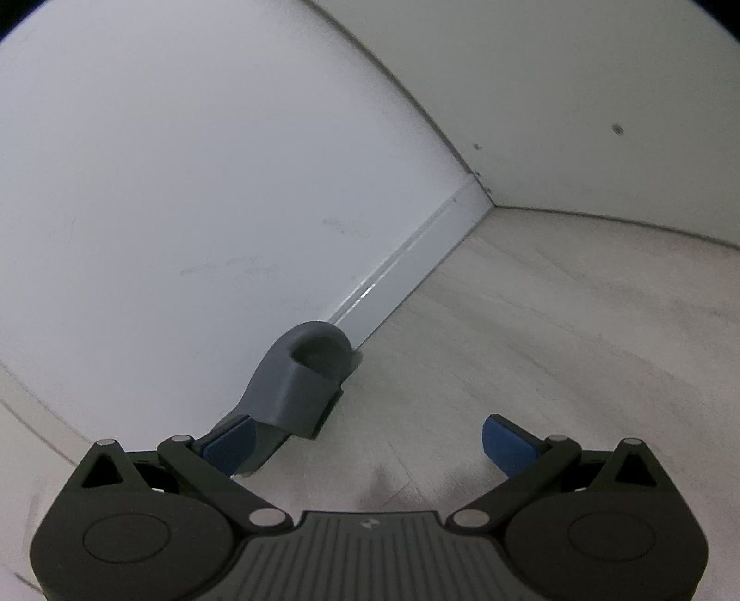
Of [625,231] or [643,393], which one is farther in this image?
[625,231]

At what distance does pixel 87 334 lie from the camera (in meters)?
0.366

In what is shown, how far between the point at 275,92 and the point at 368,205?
20.2cm

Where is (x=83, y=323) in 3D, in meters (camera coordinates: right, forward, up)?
(-0.417, 0.359, 0.010)

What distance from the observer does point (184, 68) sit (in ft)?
0.971

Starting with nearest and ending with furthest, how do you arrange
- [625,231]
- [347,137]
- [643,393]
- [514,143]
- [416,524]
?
[416,524], [643,393], [625,231], [514,143], [347,137]

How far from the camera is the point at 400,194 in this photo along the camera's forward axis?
0.443 metres

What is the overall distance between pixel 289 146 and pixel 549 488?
0.439 meters

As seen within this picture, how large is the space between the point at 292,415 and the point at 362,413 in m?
0.081

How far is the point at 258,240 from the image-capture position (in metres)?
0.409

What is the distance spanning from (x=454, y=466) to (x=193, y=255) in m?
0.383

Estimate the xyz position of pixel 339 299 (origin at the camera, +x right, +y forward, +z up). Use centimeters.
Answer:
(-4.9, 46.7, 4.3)

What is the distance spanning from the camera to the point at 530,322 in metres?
0.294

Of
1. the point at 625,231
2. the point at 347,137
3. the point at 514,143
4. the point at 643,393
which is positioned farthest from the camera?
the point at 347,137

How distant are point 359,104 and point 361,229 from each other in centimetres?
17.6

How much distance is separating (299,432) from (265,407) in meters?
0.050

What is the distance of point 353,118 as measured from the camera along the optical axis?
39.0cm

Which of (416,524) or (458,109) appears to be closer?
(416,524)

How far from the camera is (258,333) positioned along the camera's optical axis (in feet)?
1.468

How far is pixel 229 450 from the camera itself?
102 millimetres

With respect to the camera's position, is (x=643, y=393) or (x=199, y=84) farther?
(x=199, y=84)

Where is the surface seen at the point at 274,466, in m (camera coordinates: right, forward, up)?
(-0.140, 0.440, -0.190)

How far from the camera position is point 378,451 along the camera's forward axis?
0.324 m
